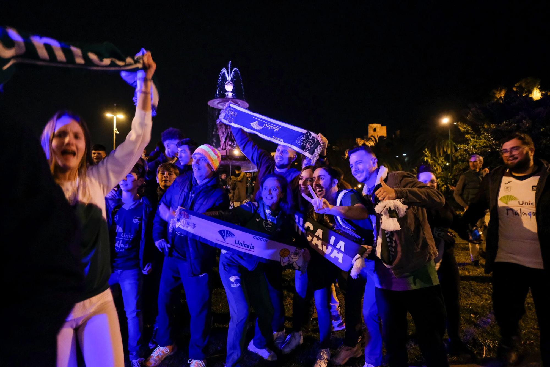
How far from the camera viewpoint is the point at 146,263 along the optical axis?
3824mm

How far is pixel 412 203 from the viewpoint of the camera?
277cm

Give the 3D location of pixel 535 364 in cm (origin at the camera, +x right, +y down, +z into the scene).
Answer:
(289, 201, 339)

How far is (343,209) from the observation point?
322cm

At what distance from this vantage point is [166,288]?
3699mm

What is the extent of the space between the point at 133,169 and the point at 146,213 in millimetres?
580

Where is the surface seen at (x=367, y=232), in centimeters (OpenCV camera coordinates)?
(104, 56, 344)

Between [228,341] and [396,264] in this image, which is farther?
[228,341]

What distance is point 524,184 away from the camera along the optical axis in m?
3.21

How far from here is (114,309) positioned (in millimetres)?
1952

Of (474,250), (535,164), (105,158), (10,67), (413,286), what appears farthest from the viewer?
(474,250)

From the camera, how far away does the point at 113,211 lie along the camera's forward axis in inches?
147

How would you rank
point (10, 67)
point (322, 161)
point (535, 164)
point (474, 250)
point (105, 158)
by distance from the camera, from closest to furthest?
point (10, 67) → point (105, 158) → point (535, 164) → point (322, 161) → point (474, 250)

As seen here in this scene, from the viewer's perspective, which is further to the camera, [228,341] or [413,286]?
[228,341]

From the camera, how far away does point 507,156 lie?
3277 mm

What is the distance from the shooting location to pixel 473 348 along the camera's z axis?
382 cm

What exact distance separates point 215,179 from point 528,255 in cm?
346

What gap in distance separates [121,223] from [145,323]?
69.7 inches

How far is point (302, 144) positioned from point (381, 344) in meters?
2.61

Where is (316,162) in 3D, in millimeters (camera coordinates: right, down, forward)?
(642, -328, 4727)

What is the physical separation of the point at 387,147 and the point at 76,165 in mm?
19018

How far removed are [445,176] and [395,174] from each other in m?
17.9

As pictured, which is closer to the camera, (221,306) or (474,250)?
(221,306)
